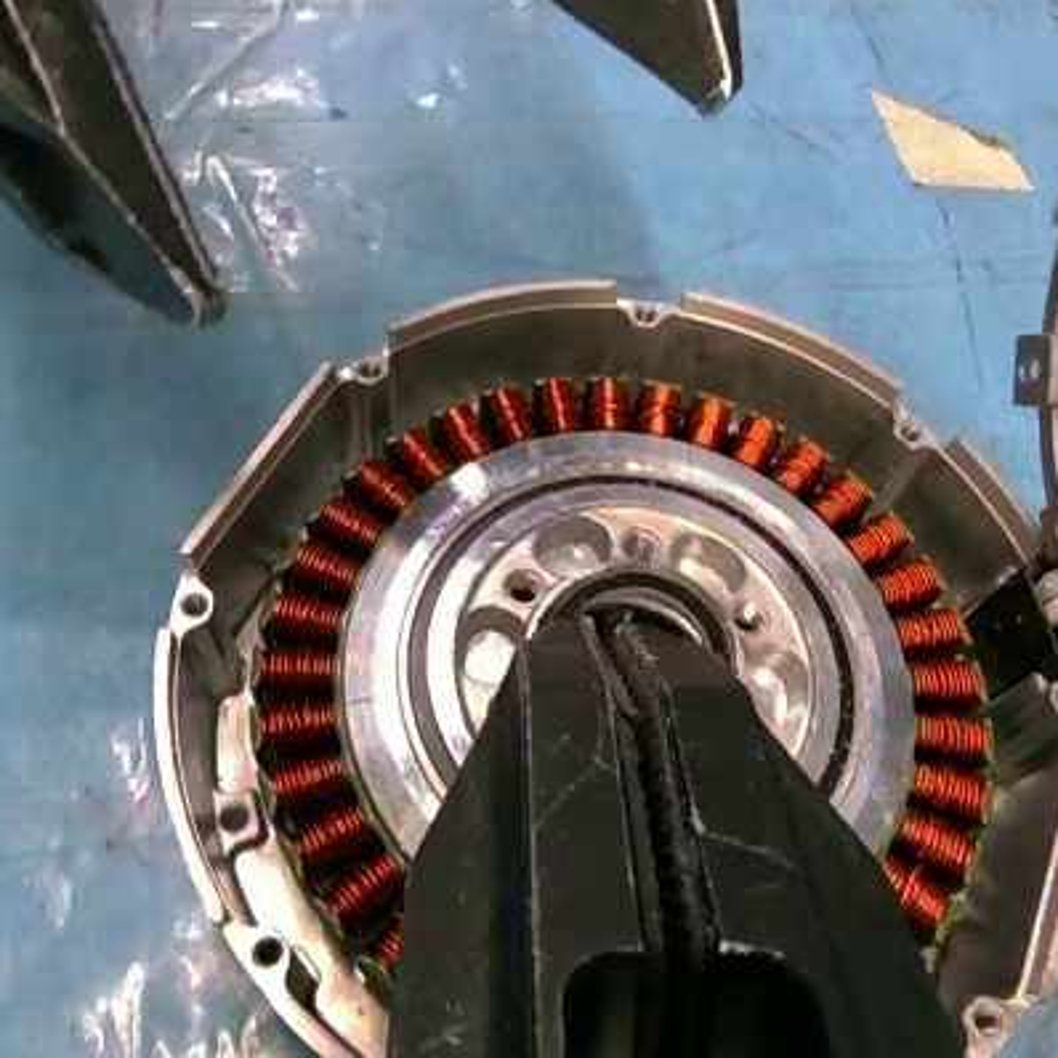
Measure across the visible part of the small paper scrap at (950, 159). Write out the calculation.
Physical size ≈ 2.6 cm
Opposite edges: (887, 132), (1024, 191)
Size in pixels = √((1024 − 887)² + (191 − 132)²) = 149 px
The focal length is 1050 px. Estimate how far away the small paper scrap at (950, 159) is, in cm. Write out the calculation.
Depth = focal length × physical size / size in pixels = 1050 × 2.6 / 149 = 18.3 cm
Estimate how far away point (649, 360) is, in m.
0.13
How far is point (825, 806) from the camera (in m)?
0.07
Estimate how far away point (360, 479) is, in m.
0.12
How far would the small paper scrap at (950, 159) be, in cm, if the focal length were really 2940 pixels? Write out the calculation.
Depth = focal length × physical size / size in pixels = 2940 × 2.6 / 149 = 51.3 cm
